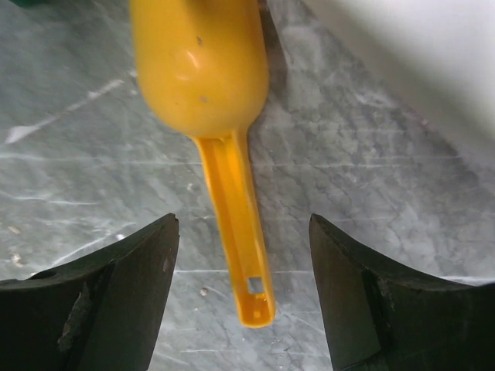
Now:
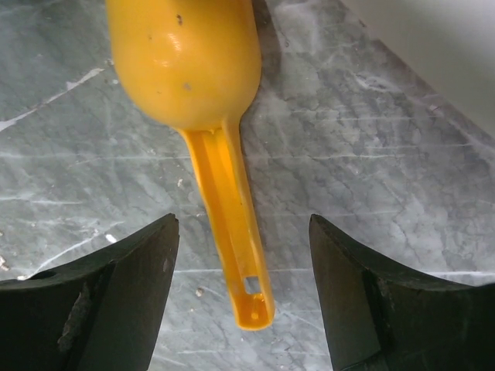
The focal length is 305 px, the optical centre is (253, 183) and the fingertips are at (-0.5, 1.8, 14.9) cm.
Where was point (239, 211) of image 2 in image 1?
[245, 214]
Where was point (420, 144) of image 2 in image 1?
[413, 155]
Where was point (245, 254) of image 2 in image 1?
[249, 255]
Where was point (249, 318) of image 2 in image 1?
[251, 316]
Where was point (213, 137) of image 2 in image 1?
[222, 145]
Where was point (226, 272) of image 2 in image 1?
[231, 272]
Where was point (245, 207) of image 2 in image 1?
[251, 210]
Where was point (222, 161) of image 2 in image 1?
[230, 167]
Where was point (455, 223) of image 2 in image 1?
[446, 230]
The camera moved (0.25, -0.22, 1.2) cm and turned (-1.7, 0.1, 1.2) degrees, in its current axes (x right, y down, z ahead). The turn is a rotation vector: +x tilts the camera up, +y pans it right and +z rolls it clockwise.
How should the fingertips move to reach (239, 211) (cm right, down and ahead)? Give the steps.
Same point in image 1: (245, 214)
Lens distortion: small
Without the rotation = (245, 214) rotated by (1.7, -0.1, -1.2) degrees = (245, 205)
Parallax in x = 245 − 239 = 6 px, too small to triangulate
Depth ≈ 15.2 cm
Right of the camera = (x − centre x) × depth / focal length = (239 − 253) × 15.2 / 305 = -0.7 cm
Down from the camera = (y − centre y) × depth / focal length = (211 − 183) × 15.2 / 305 = 1.4 cm
From the fingertips = (right, down, depth) − fingertips = (-0.7, 1.4, 15.2) − (-0.5, 1.8, 14.9) = (-0.2, -0.4, 0.3) cm
Between the fingers? maybe
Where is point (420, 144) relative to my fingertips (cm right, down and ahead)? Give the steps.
Same point in image 1: (413, 155)
Lens distortion: small
Without the rotation = (413, 155) rotated by (1.7, -0.1, -1.2) degrees = (412, 143)
Parallax in x = 412 − 420 = -8 px, too small to triangulate
Depth ≈ 15.0 cm
Right of the camera = (x − centre x) × depth / focal length = (420 − 253) × 15.0 / 305 = 8.2 cm
Down from the camera = (y − centre y) × depth / focal length = (144 − 183) × 15.0 / 305 = -1.9 cm
From the fingertips = (right, down, depth) − fingertips = (8.2, -1.9, 15.0) − (-0.5, 1.8, 14.9) = (8.7, -3.7, 0.1) cm
Between the fingers? no
